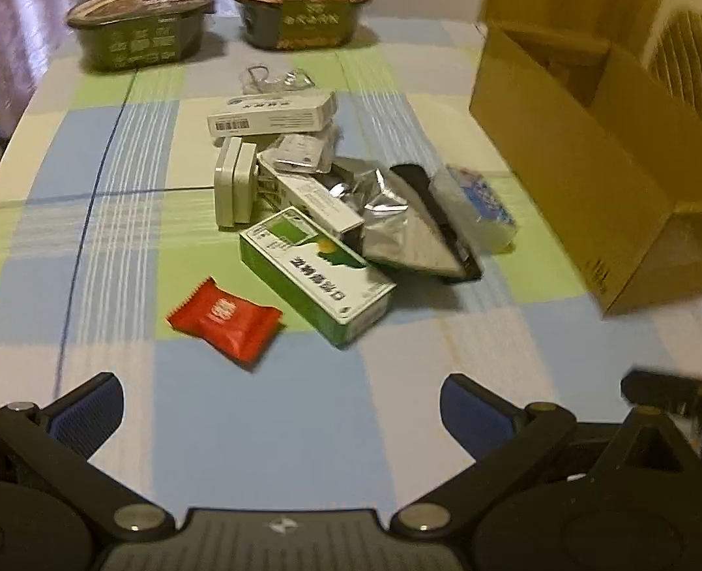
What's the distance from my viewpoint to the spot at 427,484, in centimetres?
around 29.4cm
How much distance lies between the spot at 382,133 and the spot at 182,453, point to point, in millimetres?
around 405mm
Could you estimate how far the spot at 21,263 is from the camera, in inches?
around 13.9in
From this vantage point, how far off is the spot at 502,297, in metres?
around 0.404m
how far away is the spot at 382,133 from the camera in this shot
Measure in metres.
around 0.537m
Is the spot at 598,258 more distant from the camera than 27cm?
yes
